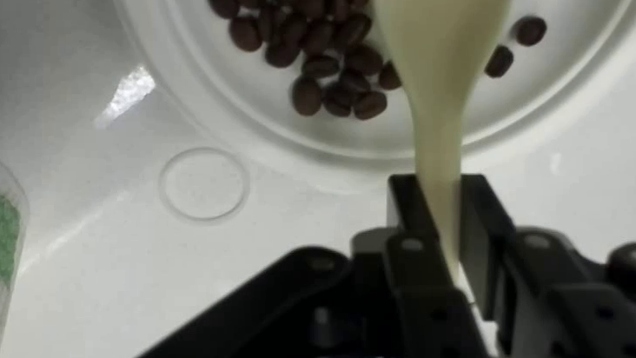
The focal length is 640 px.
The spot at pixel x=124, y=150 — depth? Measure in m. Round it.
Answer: Somewhere near 0.19m.
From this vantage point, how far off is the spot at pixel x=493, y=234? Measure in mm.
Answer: Estimated at 137mm.
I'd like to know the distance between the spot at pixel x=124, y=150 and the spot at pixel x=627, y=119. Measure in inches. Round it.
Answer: About 6in.
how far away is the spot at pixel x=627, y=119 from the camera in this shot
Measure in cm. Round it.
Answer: Close to 21cm.
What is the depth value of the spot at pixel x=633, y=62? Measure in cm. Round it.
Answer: The spot at pixel x=633, y=62 sits about 20cm away.
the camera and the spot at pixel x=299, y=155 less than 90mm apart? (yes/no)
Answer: No
